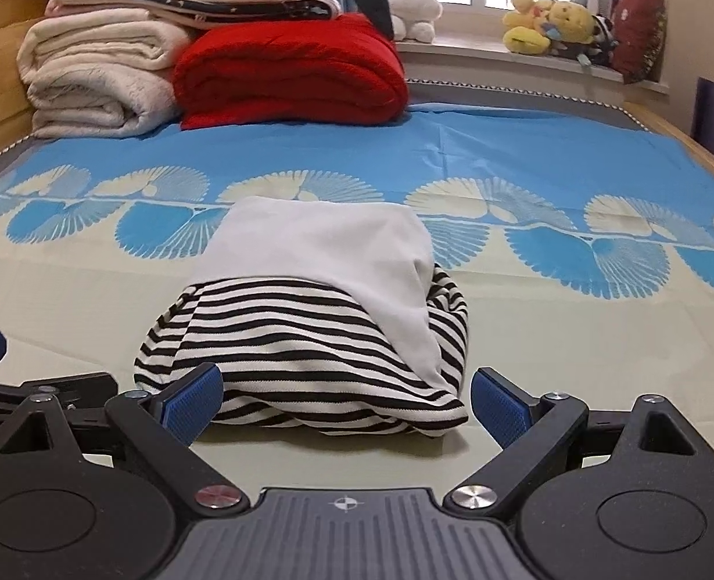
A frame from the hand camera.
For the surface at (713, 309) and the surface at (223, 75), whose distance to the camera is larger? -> The surface at (223, 75).
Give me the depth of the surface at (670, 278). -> About 502 mm.
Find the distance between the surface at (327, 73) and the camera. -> About 909 mm.
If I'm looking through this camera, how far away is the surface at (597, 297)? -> About 477 mm.
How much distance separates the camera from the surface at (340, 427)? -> About 314 mm.
